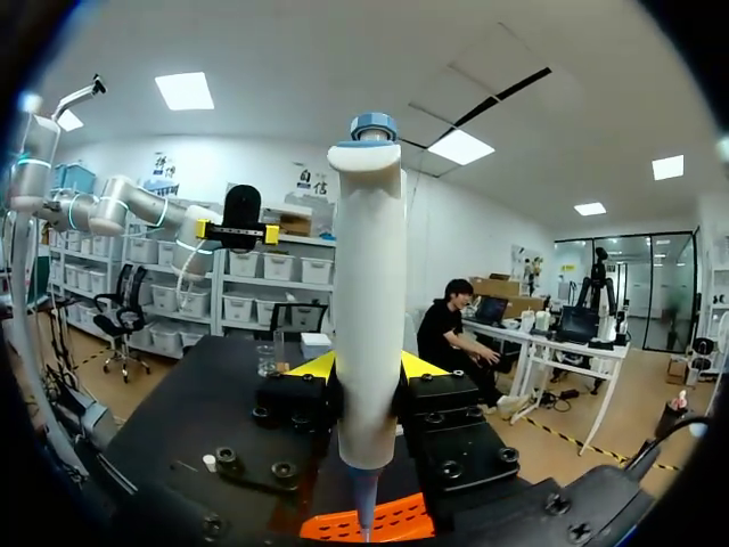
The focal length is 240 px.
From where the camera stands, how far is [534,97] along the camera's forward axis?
4.111 feet

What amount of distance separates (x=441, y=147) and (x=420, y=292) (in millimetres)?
1875

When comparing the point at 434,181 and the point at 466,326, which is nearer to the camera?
the point at 466,326

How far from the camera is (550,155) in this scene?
200.8 cm

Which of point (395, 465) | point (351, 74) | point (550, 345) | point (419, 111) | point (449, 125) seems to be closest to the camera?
point (395, 465)

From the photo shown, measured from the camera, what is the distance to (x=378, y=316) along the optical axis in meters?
0.075

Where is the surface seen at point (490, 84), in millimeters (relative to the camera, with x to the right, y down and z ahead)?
(955, -1428, 1309)

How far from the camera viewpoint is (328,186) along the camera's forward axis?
9.017ft

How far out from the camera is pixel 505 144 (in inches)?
83.13

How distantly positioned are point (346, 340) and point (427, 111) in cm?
238.3

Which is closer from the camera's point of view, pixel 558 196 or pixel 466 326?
pixel 466 326

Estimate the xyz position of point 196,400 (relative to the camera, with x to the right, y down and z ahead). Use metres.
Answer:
(-0.403, 0.314, 0.386)

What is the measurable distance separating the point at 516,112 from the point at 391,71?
1172 millimetres

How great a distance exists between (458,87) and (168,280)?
3.387 metres

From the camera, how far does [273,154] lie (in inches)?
98.46

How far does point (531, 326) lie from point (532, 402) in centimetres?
86.7

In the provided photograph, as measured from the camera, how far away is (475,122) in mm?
1879

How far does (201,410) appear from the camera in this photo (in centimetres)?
35.7

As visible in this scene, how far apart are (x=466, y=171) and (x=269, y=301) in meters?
2.951

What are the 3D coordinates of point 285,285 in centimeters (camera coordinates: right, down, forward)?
(-76.0, 17.4, 208.4)

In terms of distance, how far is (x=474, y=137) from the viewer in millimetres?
2132

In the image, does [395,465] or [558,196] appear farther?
[558,196]

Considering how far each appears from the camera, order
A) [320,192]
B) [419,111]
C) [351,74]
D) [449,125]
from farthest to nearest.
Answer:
1. [320,192]
2. [449,125]
3. [419,111]
4. [351,74]
